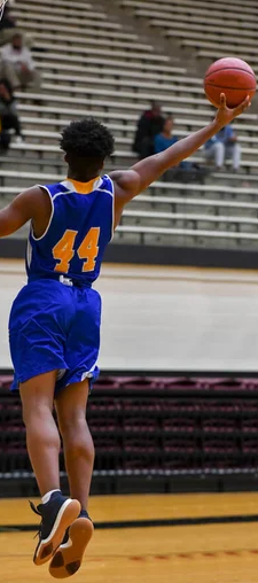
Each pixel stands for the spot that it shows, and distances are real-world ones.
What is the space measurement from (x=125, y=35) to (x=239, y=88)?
44.0 feet

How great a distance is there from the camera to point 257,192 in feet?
44.8

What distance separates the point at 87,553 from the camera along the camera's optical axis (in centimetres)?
824

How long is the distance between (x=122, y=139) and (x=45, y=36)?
2962mm

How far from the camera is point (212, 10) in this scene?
65.8 feet

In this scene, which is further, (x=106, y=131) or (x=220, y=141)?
(x=220, y=141)

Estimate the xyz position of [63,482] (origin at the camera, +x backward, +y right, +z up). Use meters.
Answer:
(-11.63, -0.66, -1.92)

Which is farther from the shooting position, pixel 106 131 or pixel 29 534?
pixel 29 534

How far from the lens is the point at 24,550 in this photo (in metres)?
8.28

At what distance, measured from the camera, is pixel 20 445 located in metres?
11.8

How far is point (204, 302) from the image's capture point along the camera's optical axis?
1384cm

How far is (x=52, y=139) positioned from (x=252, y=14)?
734 centimetres

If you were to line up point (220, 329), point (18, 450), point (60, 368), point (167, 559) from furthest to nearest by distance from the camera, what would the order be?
point (220, 329) → point (18, 450) → point (167, 559) → point (60, 368)

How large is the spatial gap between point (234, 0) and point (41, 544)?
17.3 metres

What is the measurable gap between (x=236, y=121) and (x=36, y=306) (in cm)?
1315

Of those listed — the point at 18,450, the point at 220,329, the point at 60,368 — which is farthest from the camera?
the point at 220,329

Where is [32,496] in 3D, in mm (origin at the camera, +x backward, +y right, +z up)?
(-11868, -987, -2097)

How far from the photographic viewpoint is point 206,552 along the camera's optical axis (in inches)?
323

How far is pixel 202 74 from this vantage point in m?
18.4

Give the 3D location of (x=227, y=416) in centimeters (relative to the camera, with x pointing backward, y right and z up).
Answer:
(-1275, 108, -137)

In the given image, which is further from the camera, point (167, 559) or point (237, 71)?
point (167, 559)

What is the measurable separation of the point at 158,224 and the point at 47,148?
1.81 meters

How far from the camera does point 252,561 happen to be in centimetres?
774
